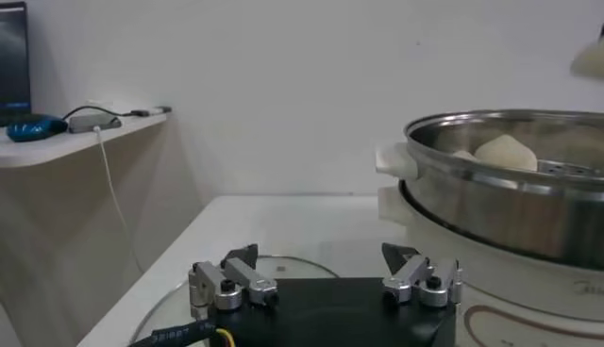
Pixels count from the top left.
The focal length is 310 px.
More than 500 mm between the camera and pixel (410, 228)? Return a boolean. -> false
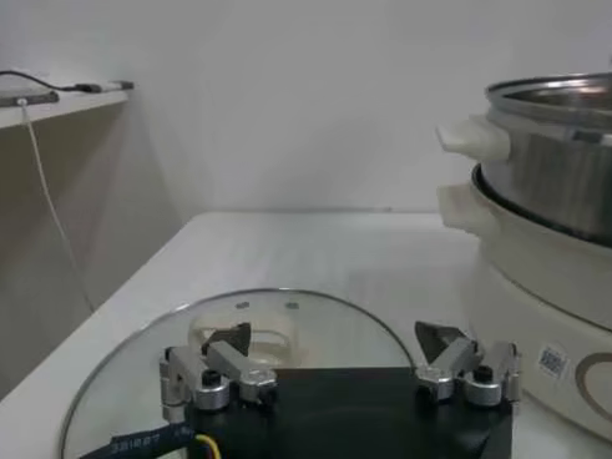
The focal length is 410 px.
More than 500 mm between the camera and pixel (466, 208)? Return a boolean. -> false
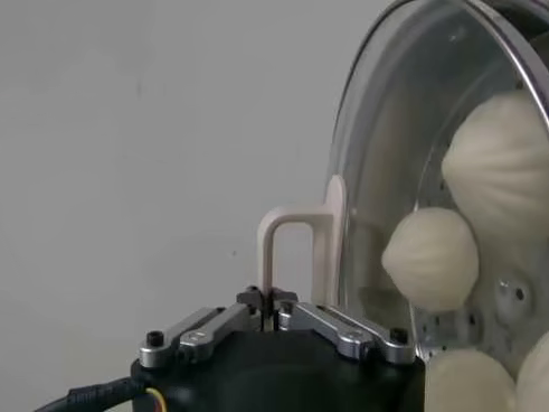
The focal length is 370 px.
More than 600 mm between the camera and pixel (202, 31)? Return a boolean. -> false
